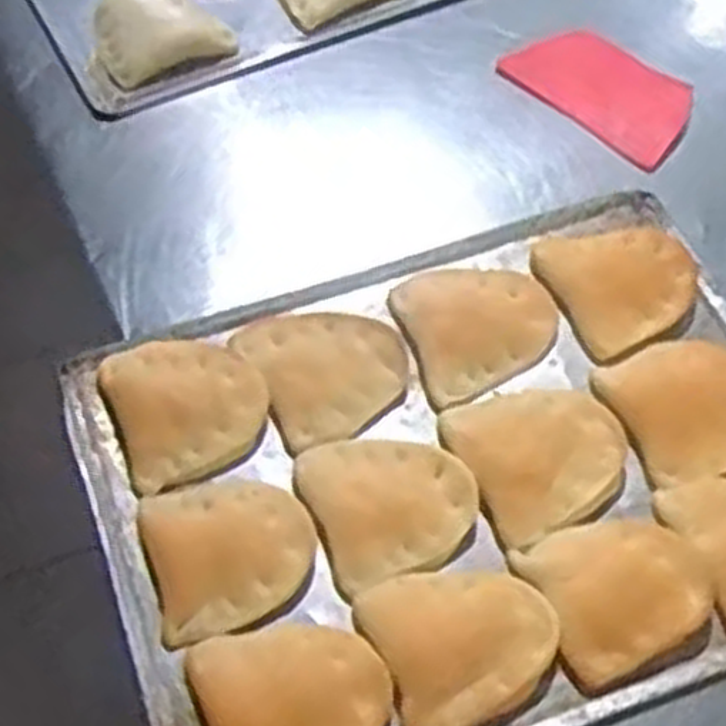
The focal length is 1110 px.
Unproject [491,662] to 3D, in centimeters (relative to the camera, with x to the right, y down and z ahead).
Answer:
(7.1, 16.6, 63.5)

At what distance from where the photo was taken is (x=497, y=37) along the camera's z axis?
927mm

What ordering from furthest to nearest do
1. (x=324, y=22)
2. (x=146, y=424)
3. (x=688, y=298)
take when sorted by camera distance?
(x=324, y=22) → (x=688, y=298) → (x=146, y=424)

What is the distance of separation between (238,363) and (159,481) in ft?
0.297

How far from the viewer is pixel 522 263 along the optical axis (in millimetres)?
803

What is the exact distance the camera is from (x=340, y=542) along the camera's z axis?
678 mm

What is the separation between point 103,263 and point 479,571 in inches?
13.19

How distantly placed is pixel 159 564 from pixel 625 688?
0.278 meters

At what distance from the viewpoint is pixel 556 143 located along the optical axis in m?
0.865

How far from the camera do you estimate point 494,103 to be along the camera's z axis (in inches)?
34.73

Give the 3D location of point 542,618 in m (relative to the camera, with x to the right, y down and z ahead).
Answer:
(0.102, 0.145, 0.649)

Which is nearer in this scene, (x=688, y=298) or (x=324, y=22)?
(x=688, y=298)

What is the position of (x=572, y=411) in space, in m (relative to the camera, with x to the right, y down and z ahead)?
(0.135, 0.031, 0.729)

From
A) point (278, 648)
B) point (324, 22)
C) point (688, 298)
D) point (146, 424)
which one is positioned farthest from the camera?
point (324, 22)

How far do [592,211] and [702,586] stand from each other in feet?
0.948

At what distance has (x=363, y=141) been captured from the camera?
0.848 meters

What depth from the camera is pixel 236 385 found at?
27.73 inches

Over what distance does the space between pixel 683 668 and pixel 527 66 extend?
0.483 meters

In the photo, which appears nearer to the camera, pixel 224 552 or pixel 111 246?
pixel 224 552

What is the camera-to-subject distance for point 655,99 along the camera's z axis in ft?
2.917

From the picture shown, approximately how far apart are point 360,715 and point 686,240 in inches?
16.56

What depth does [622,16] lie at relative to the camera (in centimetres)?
93.9

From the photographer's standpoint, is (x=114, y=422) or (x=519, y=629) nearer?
(x=519, y=629)
